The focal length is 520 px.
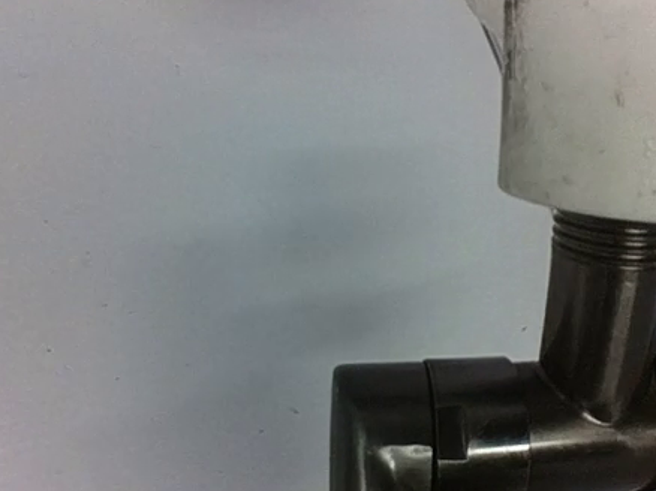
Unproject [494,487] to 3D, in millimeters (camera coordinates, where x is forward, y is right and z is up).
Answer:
(69, 25, -36)

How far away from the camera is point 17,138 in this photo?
241mm

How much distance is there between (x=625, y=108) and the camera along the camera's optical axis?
0.059 metres

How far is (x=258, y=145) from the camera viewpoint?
1.047 feet

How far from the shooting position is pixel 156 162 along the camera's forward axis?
0.281 m

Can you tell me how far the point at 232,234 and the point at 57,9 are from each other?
0.181m

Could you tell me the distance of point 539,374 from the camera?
77 millimetres

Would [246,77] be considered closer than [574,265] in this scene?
No

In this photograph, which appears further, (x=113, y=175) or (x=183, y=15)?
(x=183, y=15)

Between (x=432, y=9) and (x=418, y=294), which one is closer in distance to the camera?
(x=418, y=294)

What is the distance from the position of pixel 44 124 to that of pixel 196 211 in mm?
101

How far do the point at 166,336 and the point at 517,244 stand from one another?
30.8 centimetres

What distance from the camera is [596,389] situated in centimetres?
7.0

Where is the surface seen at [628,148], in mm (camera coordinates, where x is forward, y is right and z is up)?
(60, 39, 13)

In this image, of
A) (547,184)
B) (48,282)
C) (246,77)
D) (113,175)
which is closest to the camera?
(547,184)

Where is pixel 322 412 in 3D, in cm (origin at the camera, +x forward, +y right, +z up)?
(29.4, -0.4, -9.8)

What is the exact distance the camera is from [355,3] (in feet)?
1.323

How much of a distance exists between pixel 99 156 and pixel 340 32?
0.708 ft

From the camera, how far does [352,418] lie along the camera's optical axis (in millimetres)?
74

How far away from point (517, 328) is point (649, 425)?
1.168 feet

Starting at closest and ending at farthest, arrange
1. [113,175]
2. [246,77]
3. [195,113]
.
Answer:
[113,175], [195,113], [246,77]

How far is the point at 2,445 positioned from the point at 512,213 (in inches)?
16.51

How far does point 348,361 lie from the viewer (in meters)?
0.313
